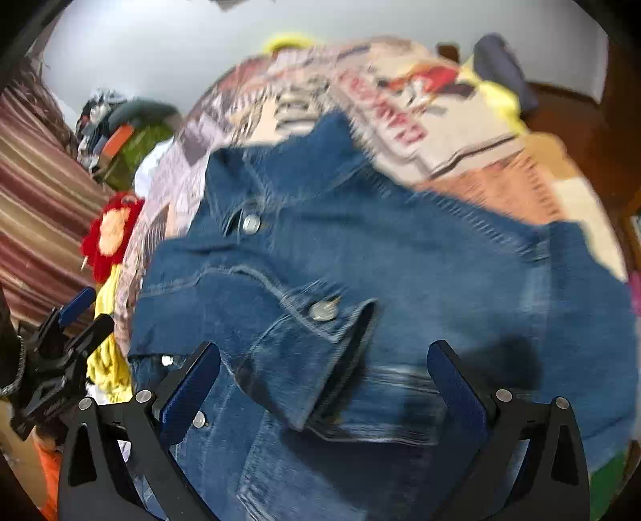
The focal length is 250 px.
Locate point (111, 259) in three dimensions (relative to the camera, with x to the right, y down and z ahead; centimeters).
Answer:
(-60.1, -3.3, 51.0)

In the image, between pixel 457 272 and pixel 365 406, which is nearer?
pixel 365 406

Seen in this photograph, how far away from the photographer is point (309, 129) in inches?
10.65

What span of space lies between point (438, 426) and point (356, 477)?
0.064 meters

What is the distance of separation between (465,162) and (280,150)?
202 mm

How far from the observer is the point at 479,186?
19.3cm

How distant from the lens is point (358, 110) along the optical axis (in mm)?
268

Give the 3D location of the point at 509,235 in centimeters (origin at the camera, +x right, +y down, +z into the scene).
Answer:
(14.8, -2.8, 15.4)

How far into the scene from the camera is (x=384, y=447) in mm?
127

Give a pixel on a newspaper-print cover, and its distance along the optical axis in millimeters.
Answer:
(400, 104), 270 millimeters

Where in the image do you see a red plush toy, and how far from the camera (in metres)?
(112,232), 0.517 metres

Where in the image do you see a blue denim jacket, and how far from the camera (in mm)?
[400, 256], 193 mm

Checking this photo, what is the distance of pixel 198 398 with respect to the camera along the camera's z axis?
81mm

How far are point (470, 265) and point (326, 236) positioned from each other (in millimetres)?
125

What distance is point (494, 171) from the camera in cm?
19.2

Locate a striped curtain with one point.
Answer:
(36, 200)

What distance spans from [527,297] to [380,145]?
218mm

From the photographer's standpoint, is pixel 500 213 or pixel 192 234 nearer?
pixel 500 213

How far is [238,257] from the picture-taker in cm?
24.7

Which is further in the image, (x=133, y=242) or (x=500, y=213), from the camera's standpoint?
(x=133, y=242)

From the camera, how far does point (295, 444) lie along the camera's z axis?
5.67 inches
